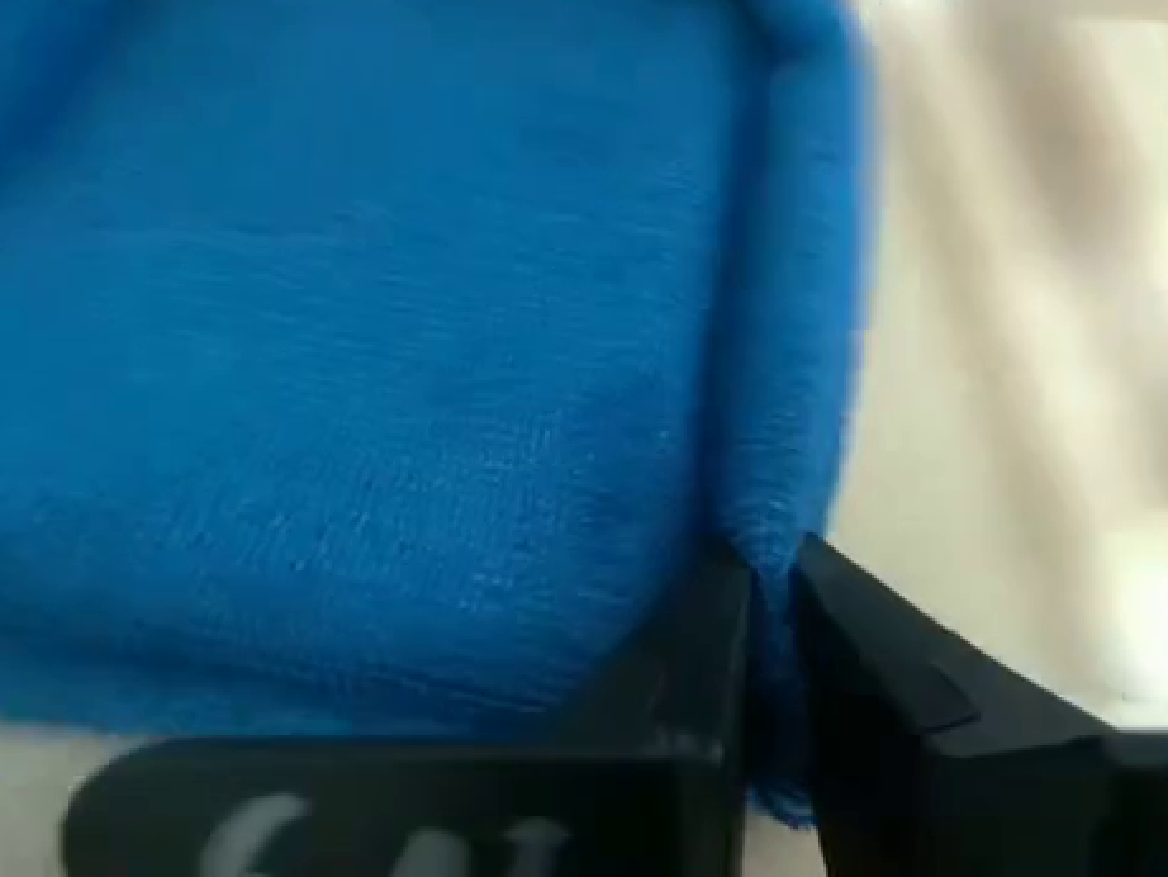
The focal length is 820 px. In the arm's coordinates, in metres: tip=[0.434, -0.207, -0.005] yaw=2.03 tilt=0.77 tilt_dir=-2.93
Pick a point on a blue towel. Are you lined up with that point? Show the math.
Blue towel: at (363, 242)
Going straight down, the gripper lands at: (753, 577)
Offset right in the image ≈ -0.058 m
Offset up in the image ≈ 0.048 m
Image right, in the arm's axes = (cos(yaw), sin(yaw)) = (cos(2.03), sin(2.03)) = (-0.443, 0.896)
Image up, in the arm's axes = (-sin(yaw), cos(yaw)) = (-0.896, -0.443)
Move = offset right × image right + offset up × image up = -0.058 × (-0.443, 0.896) + 0.048 × (-0.896, -0.443) = (-0.017, -0.073) m
Target = tip + move = (0.434, -0.207) + (-0.017, -0.073) = (0.417, -0.280) m
Length of the move = √((-0.017)² + (-0.073)²) = 0.075 m
Lined up (within 0.02 m)? 0.075 ≥ 0.02, so no
